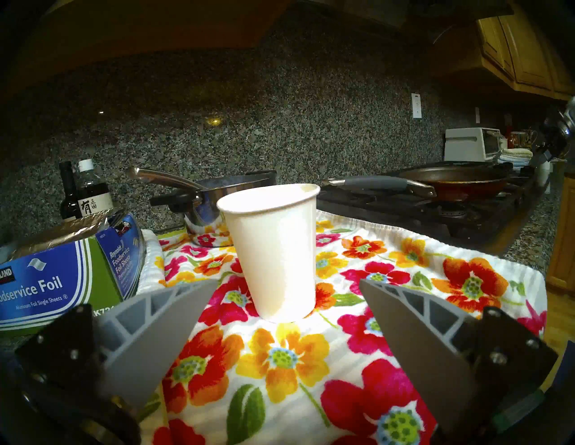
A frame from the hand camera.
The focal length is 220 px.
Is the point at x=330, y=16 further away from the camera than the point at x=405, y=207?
yes
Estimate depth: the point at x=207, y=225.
about 14.5 inches
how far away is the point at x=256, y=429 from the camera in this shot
about 3.9 inches
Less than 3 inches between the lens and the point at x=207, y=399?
no
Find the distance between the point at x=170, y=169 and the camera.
about 21.1 inches
